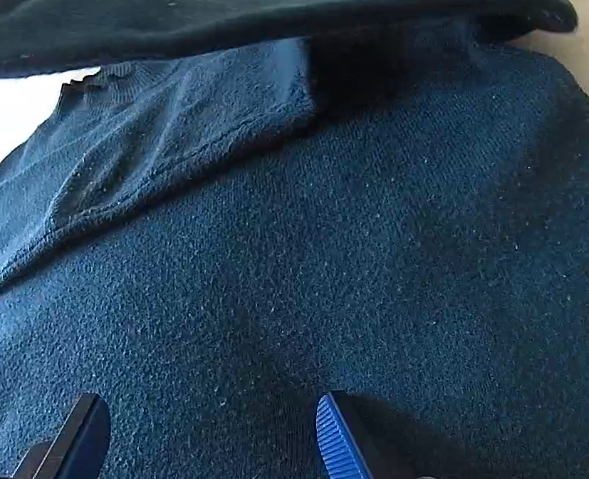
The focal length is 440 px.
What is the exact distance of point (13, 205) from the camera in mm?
297

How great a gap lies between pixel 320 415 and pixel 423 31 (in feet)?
0.555

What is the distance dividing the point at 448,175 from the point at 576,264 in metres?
0.052

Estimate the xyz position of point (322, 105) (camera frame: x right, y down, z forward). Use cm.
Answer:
(1.3, -5.7, 18.3)

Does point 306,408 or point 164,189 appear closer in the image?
point 306,408

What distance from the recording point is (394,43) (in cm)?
18.8

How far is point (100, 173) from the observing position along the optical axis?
0.238 meters

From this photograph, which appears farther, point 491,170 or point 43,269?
point 43,269

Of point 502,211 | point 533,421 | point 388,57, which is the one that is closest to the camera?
point 533,421

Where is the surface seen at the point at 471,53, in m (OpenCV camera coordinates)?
(0.078, -0.080, 0.167)

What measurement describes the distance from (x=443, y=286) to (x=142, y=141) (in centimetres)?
18.7

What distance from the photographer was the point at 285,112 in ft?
0.611

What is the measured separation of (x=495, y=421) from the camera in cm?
9.5

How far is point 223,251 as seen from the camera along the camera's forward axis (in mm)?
168

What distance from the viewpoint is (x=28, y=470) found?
2.56 inches

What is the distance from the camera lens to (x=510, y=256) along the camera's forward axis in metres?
0.118

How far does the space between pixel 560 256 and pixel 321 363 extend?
78mm

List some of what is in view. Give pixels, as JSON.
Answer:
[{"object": "sleeve", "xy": [198, 13]}]
